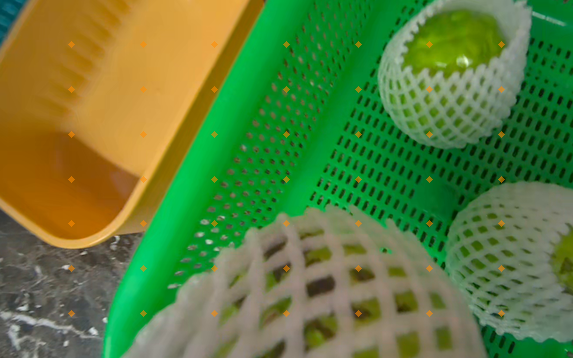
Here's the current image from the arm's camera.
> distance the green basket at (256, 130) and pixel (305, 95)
~49 mm.
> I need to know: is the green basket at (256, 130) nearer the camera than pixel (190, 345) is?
No.
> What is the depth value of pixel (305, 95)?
~194 mm.
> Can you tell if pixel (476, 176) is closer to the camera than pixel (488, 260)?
No.
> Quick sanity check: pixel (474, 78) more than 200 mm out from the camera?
No.
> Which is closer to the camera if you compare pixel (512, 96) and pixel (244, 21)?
Pixel (512, 96).
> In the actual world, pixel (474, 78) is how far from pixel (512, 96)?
~35 mm.
